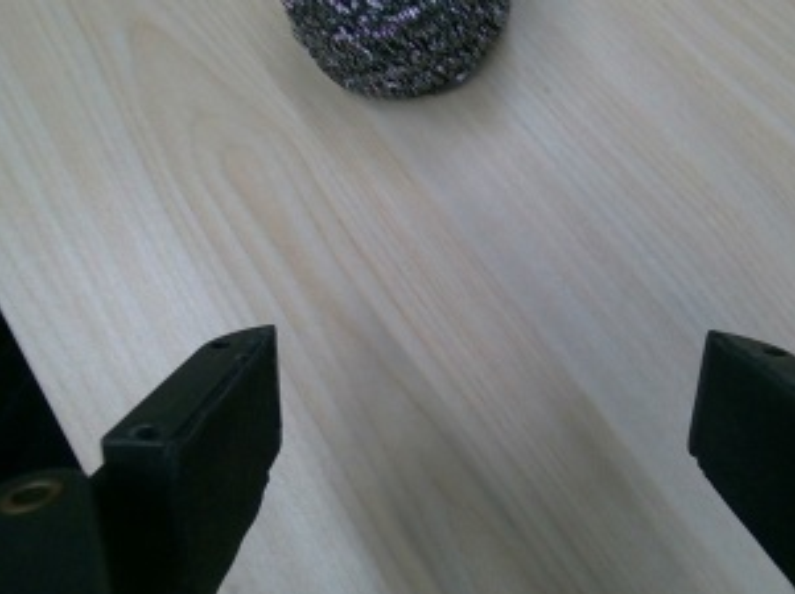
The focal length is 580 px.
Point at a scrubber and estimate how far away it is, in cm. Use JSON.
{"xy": [397, 40], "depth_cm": 12.9}
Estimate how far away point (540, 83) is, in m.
0.152
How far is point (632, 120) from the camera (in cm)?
14.8
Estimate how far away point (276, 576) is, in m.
0.127
